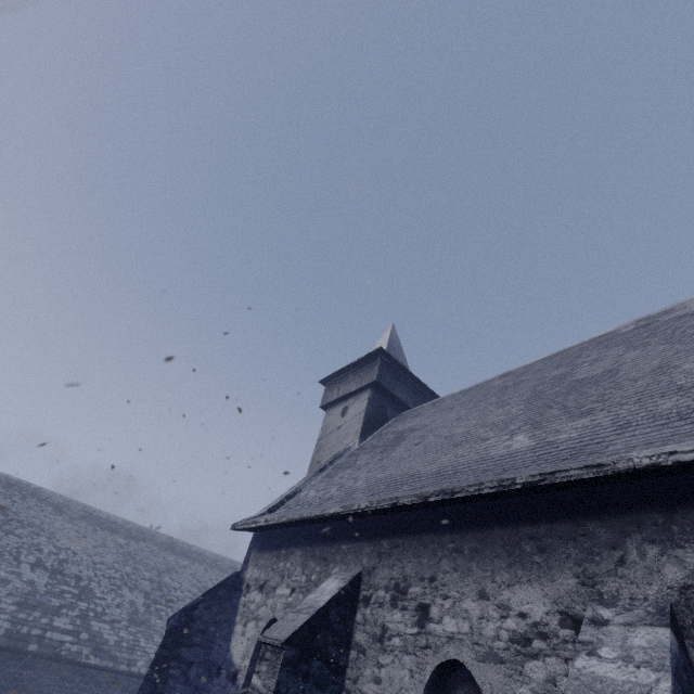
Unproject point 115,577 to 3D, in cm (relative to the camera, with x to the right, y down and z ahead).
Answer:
(-1285, 1279, 1927)

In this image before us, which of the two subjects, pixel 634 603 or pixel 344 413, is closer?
pixel 634 603

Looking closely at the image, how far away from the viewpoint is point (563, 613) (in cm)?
373

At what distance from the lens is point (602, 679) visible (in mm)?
2719

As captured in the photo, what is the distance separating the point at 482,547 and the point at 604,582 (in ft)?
4.79

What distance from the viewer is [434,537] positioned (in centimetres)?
543

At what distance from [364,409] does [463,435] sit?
6537 millimetres

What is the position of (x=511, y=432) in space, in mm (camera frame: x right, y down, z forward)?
(3103, 1608, 6555)

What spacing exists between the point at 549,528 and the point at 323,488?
6484 millimetres

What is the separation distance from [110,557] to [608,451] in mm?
25703

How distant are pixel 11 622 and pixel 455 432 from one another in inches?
792

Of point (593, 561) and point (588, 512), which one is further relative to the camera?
point (588, 512)

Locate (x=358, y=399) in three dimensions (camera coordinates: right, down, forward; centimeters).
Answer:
(49, 226, 1494)

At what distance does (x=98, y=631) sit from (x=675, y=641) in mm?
22453

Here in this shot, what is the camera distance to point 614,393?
5855 mm

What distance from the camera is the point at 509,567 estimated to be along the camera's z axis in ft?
14.4

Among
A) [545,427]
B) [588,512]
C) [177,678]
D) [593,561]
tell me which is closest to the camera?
[593,561]

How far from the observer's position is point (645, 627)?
303 cm

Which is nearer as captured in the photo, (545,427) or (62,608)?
(545,427)

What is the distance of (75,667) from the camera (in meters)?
14.8

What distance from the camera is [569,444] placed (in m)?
4.99

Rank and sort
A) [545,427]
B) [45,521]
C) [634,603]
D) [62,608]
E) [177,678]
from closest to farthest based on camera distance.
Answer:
1. [634,603]
2. [545,427]
3. [177,678]
4. [62,608]
5. [45,521]

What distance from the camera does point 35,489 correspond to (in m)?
20.8
